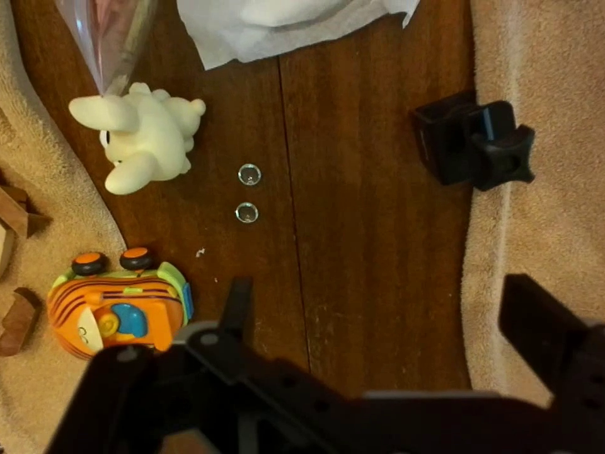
(1) Determine whether the cream toy rabbit at 157,135 is positioned farther from the camera than the table at 378,252. Reply YES or NO.
Solution: NO.
(2) Depth estimate for the tan towel at 70,208, please. Tell me briefly.
Solution: About 15.0 in.
(3) i need the depth for the orange toy car at 120,309
Tell me briefly.
Solution: The orange toy car at 120,309 sits about 15.1 in away.
